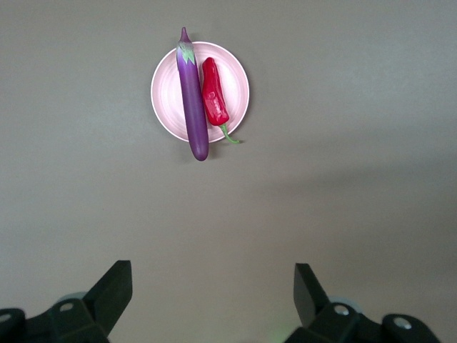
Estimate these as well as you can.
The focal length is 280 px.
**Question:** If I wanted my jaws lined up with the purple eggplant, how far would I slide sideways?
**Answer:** left 6.1 cm

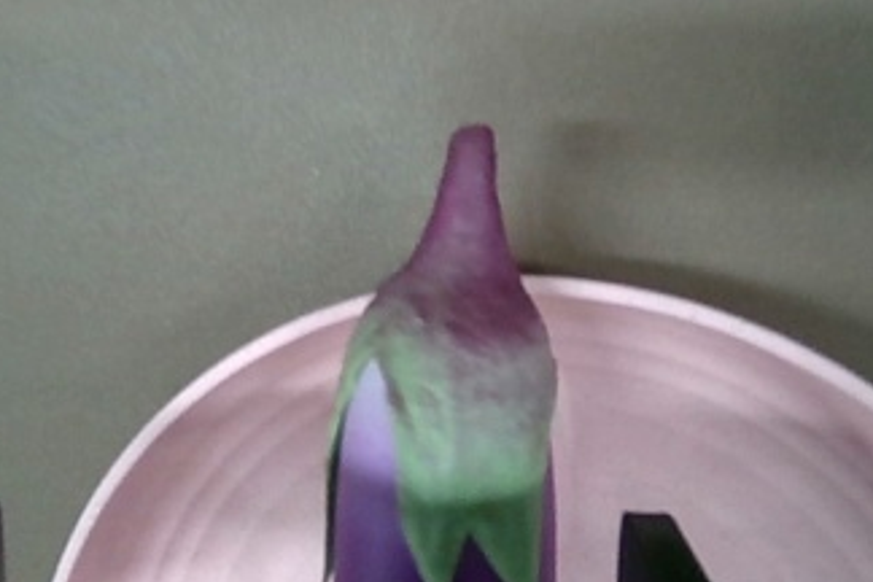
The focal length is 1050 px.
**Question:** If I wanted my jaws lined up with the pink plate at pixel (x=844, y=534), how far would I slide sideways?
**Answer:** right 9.5 cm

